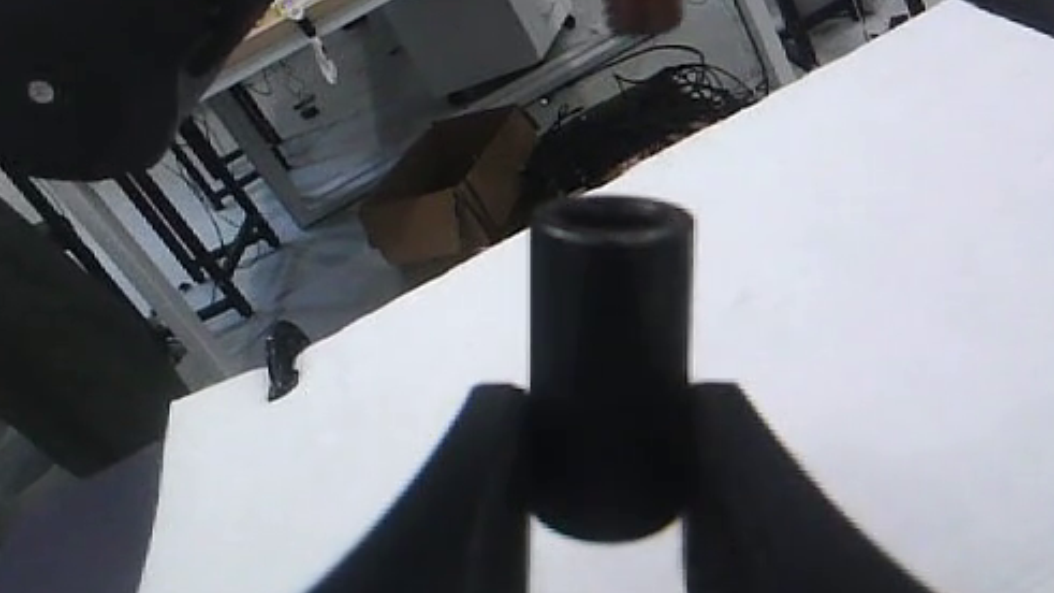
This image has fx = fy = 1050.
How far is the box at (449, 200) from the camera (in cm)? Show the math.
True size ~ 41.3 cm
Opposite edges: (389, 261), (529, 121)
Size in the image = sqrt((529 - 389)**2 + (261 - 121)**2) = 198 px
Depth = focal length * true size / size in the image = 1050 * 41.3 / 198 = 219.0 cm
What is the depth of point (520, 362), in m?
0.579
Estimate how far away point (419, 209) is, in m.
2.070
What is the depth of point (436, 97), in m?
3.429
